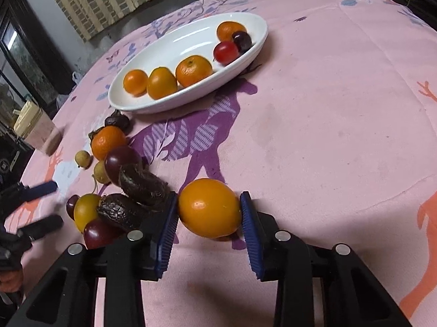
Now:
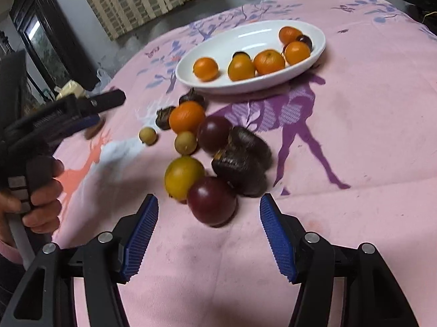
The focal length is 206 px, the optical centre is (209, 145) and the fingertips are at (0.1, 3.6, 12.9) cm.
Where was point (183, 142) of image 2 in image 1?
[99, 172]
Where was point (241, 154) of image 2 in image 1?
[121, 199]
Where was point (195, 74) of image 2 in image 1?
[125, 90]
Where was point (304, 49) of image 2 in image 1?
[232, 51]
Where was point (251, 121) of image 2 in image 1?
[164, 147]
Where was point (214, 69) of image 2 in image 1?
[143, 81]
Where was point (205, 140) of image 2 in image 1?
[110, 174]
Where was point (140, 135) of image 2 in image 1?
[76, 159]
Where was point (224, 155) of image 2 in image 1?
[102, 203]
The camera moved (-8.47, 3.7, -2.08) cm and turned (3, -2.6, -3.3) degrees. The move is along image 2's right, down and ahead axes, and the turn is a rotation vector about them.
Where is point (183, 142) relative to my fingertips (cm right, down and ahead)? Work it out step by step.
In image 1: (99, 172)
Lens distortion: too large to triangulate
Depth by eye ≈ 22.3 cm
Right of the camera = (x − centre x) × depth / focal length = (183 − 209) × 22.3 / 206 = -2.8 cm
Down from the camera = (y − centre y) × depth / focal length = (142 − 145) × 22.3 / 206 = -0.3 cm
Offset = (right, down, depth) − fingertips = (-2.8, -0.3, 22.3) − (0.1, 3.6, 12.9) = (-2.9, -3.9, 9.4) cm
Is that point where the fingertips would close? no
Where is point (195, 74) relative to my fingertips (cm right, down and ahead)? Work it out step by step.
In image 1: (125, 90)
Lens distortion: too large to triangulate
Depth by eye ≈ 30.8 cm
Right of the camera ≈ -2.2 cm
Down from the camera ≈ -11.1 cm
Offset = (right, down, depth) − fingertips = (-2.2, -11.1, 30.8) − (0.1, 3.6, 12.9) = (-2.3, -14.7, 17.9) cm
Is that point where the fingertips would close? no
